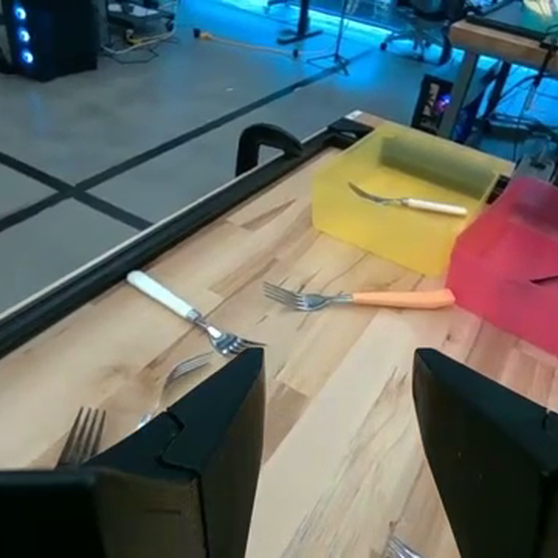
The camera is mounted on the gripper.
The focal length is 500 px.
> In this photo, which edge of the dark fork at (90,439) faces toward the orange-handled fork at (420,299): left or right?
right
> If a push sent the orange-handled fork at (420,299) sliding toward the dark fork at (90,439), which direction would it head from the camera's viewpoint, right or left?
left
